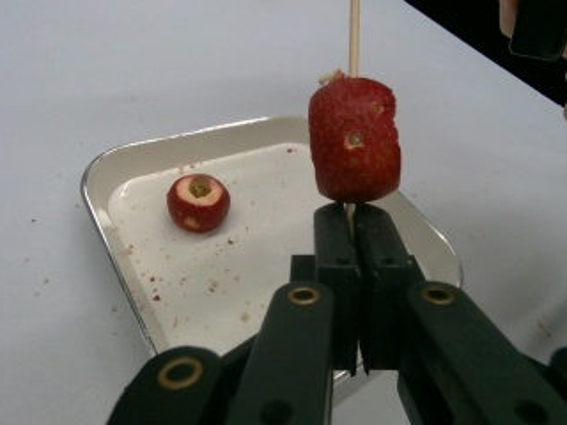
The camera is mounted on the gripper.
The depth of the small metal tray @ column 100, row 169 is 19.0 centimetres.
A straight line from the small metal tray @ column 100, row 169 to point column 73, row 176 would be 2.6 centimetres long.
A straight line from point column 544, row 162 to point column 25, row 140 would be 37.7 centimetres long.
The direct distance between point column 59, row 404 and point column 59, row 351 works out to 1.9 centimetres.
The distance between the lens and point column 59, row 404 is 13.6 centimetres.
